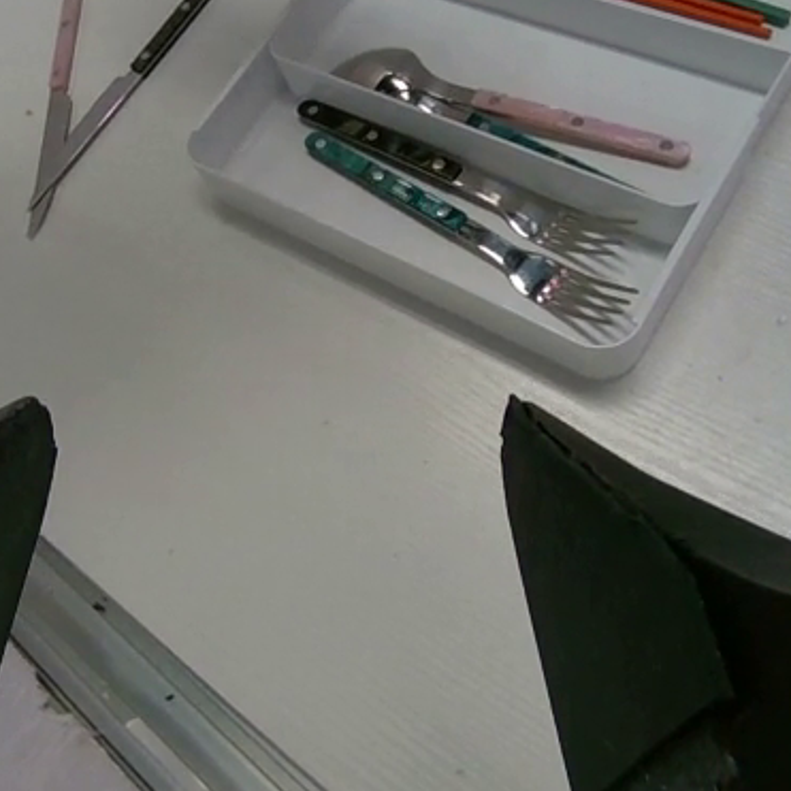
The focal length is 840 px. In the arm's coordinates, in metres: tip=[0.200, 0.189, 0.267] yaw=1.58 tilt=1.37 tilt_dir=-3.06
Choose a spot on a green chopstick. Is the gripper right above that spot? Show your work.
Green chopstick: at (777, 15)
Going straight down, the gripper lands at: (480, 614)
Error right in the image ≈ 0.182 m
Error up in the image ≈ 0.288 m
Image right, in the arm's axes = (cos(yaw), sin(yaw)) = (cos(1.58), sin(1.58)) = (-0.009, 1.000)
Image up, in the arm's axes = (-sin(yaw), cos(yaw)) = (-1.000, -0.009)
Move = error right * image right + error up * image up = 0.182 * (-0.009, 1.000) + 0.288 * (-1.000, -0.009) = (-0.290, 0.179) m
Goal = tip + move = (0.200, 0.189) + (-0.290, 0.179) = (-0.090, 0.368) m
Length of the move = sqrt((-0.290)^2 + 0.179^2) = 0.341 m
Lined up (within 0.02 m)? 0.341 >= 0.02, so no
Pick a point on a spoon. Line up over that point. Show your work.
Spoon: at (389, 69)
Going straight down, the gripper lands at: (480, 614)
Error right in the image ≈ -0.024 m
Error up in the image ≈ 0.300 m
Image right, in the arm's axes = (cos(yaw), sin(yaw)) = (cos(1.58), sin(1.58)) = (-0.009, 1.000)
Image up, in the arm's axes = (-sin(yaw), cos(yaw)) = (-1.000, -0.009)
Move = error right * image right + error up * image up = -0.024 * (-0.009, 1.000) + 0.300 * (-1.000, -0.009) = (-0.300, -0.027) m
Goal = tip + move = (0.200, 0.189) + (-0.300, -0.027) = (-0.100, 0.162) m
Length of the move = sqrt((-0.300)^2 + (-0.027)^2) = 0.301 m
Lined up already (within 0.02 m)? 0.301 >= 0.02, so no
